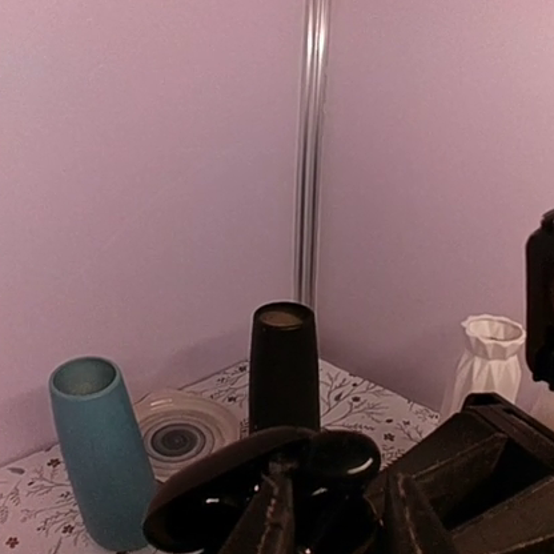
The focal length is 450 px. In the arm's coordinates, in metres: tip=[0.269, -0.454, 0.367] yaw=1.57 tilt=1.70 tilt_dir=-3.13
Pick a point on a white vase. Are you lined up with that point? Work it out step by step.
White vase: at (489, 365)
Where the gripper would land if lowered straight down: (339, 492)
Error right in the picture ≈ 0.163 m
Error up in the picture ≈ 0.312 m
Picture right, in the arm's axes = (cos(yaw), sin(yaw)) = (cos(1.57), sin(1.57)) = (0.001, 1.000)
Picture up, in the arm's axes = (-sin(yaw), cos(yaw)) = (-1.000, 0.001)
Move = error right × picture right + error up × picture up = 0.163 × (0.001, 1.000) + 0.312 × (-1.000, 0.001) = (-0.312, 0.163) m
Target = tip + move = (0.269, -0.454) + (-0.312, 0.163) = (-0.043, -0.291) m
Distance to move = √((-0.312)² + 0.163²) = 0.352 m
Lined up (within 0.02 m)? 0.352 ≥ 0.02, so no
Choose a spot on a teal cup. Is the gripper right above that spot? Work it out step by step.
Teal cup: at (109, 472)
Where the gripper would land if lowered straight down: (339, 492)
Error right in the picture ≈ -0.196 m
Error up in the picture ≈ 0.205 m
Picture right, in the arm's axes = (cos(yaw), sin(yaw)) = (cos(1.57), sin(1.57)) = (0.001, 1.000)
Picture up, in the arm's axes = (-sin(yaw), cos(yaw)) = (-1.000, 0.001)
Move = error right × picture right + error up × picture up = -0.196 × (0.001, 1.000) + 0.205 × (-1.000, 0.001) = (-0.205, -0.196) m
Target = tip + move = (0.269, -0.454) + (-0.205, -0.196) = (0.064, -0.650) m
Distance to move = √((-0.205)² + (-0.196)²) = 0.284 m
Lined up (within 0.02 m)? 0.284 ≥ 0.02, so no
